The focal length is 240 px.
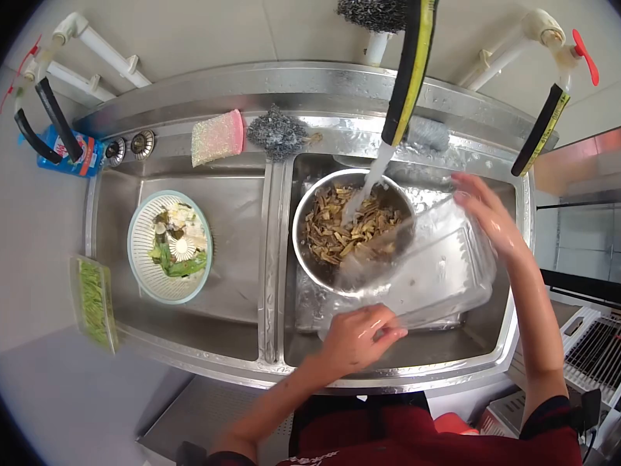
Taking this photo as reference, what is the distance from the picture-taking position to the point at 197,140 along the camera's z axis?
1.321ft

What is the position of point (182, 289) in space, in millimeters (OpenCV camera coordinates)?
(-355, 154, 578)

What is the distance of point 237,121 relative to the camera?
0.400 meters

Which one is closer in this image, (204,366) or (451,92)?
(451,92)

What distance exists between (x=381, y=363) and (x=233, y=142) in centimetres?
55.1

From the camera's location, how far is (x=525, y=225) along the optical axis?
0.380 m

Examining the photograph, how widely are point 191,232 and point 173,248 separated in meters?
0.090

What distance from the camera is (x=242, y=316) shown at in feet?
2.074

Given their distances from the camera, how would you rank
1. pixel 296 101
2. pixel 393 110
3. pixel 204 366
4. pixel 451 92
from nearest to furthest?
pixel 393 110, pixel 451 92, pixel 296 101, pixel 204 366

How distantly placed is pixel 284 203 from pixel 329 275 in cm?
24.8

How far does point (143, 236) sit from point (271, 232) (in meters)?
0.463

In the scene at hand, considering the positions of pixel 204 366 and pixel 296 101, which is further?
pixel 204 366

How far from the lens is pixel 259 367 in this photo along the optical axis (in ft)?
1.367

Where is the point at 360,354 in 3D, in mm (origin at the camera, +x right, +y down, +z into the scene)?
(55, 139, 243)

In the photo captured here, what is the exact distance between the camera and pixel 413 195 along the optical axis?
1.930ft

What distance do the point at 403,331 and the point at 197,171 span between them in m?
0.614

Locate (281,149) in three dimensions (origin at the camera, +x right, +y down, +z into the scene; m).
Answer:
(-0.050, -0.141, 0.386)

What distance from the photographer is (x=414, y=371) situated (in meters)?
0.402

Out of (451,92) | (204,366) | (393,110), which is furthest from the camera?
(204,366)

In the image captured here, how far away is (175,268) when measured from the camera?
61.5 centimetres

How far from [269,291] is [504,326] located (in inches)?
21.34

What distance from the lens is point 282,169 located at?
0.409m
